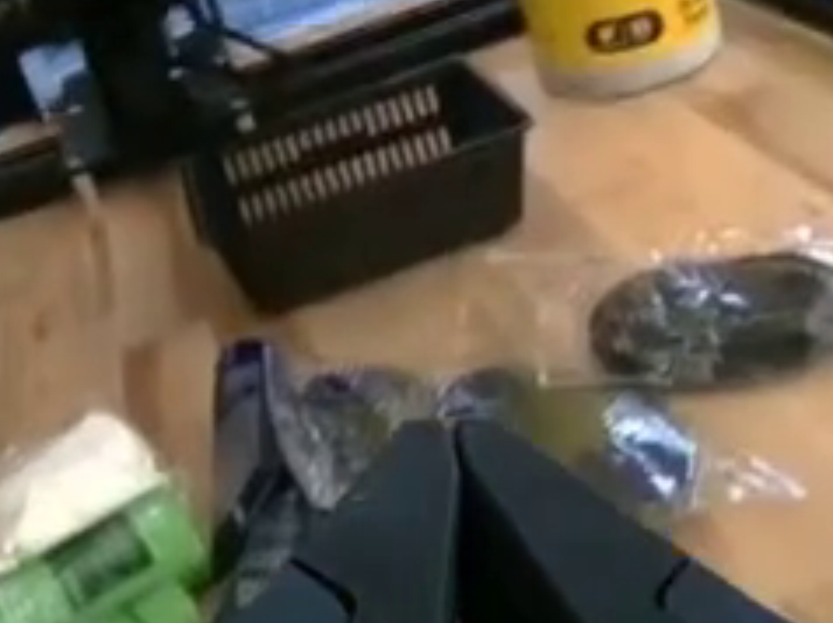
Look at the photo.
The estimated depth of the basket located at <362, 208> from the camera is 49.9 centimeters.
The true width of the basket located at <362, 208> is 14.8 centimeters.
